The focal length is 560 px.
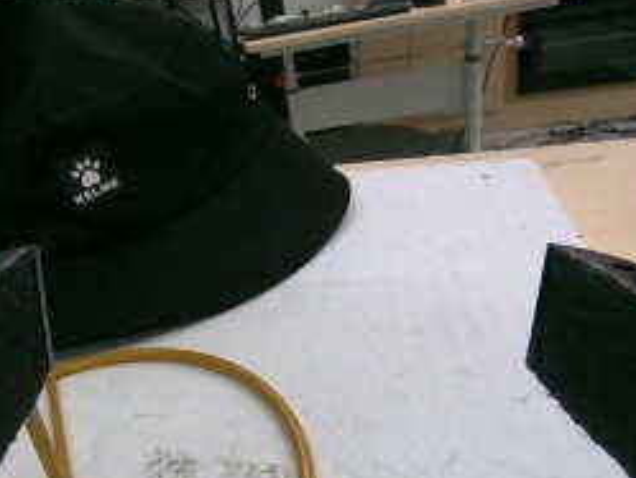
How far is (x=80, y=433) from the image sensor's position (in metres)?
0.20

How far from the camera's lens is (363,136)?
1.33 metres

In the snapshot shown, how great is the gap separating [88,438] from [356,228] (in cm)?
19.6

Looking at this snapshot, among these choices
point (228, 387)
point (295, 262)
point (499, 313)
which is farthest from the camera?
point (295, 262)

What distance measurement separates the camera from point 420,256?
0.30m

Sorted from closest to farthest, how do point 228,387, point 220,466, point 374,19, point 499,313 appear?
point 220,466 < point 228,387 < point 499,313 < point 374,19

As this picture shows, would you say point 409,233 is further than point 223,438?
Yes

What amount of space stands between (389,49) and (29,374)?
8.450 feet

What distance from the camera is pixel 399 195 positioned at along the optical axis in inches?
14.83

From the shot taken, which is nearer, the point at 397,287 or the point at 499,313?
the point at 499,313

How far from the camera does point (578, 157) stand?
0.45 meters

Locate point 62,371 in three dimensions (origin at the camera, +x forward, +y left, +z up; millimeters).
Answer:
(233, 114, -59)

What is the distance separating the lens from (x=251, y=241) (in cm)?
29.9

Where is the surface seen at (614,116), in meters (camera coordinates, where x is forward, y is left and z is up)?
(2.498, -1.197, 0.502)

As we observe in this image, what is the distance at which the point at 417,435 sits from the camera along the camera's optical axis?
18.8cm

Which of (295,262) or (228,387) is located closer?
(228,387)

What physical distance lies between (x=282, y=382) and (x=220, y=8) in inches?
121.62

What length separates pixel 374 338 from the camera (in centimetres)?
24.0

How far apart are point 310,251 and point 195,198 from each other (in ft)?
0.23

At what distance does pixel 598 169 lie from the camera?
42.4 cm

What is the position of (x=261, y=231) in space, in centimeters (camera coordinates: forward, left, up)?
(30.5, 3.1, 0.4)

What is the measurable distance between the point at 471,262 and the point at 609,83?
8.285 ft

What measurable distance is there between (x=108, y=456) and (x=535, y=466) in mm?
140
